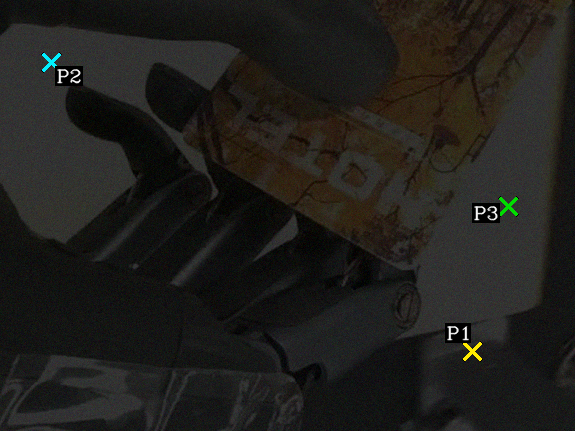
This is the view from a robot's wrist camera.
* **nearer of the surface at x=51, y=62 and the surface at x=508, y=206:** the surface at x=51, y=62
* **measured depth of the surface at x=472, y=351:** 1500 millimeters
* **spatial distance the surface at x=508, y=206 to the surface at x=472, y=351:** 1125 millimeters
